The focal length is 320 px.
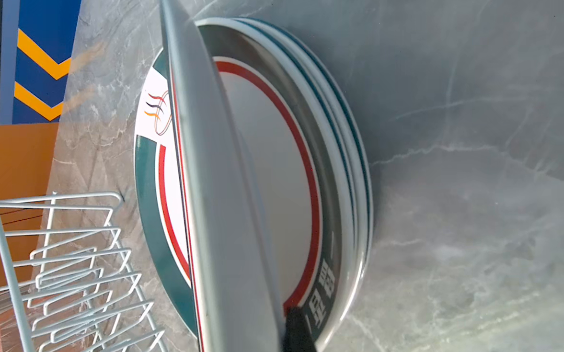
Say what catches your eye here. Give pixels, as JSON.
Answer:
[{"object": "orange-sunburst plate", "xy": [226, 210]}]

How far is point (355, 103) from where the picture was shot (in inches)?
6.02

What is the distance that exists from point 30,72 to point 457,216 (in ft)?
1.767

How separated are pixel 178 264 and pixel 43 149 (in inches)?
18.98

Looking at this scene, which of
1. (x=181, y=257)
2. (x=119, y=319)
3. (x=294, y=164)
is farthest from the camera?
(x=119, y=319)

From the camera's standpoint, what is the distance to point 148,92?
0.697ft

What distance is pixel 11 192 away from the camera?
1.949ft

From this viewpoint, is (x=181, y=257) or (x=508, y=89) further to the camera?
(x=181, y=257)

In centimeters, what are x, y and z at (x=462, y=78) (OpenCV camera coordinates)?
(6.9, -3.6, 12.2)

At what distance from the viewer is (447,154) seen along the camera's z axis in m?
0.130

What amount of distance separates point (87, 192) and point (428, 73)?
1.472 ft

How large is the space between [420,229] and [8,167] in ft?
2.169

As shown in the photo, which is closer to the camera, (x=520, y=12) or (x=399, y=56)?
(x=520, y=12)

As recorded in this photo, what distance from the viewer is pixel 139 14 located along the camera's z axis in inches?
10.92

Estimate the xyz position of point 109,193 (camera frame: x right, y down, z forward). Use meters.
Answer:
(-0.201, 0.017, 0.377)

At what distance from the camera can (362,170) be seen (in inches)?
5.24

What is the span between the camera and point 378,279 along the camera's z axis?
0.533ft

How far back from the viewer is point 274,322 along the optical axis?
2.89 inches
